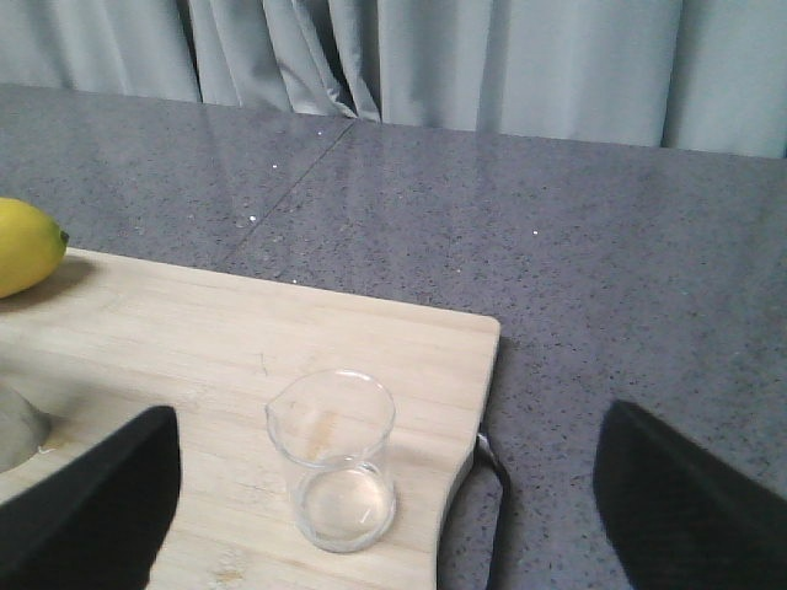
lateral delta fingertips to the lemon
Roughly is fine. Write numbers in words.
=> left: twenty-two centimetres
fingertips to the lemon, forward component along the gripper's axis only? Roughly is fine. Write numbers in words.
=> twenty-six centimetres
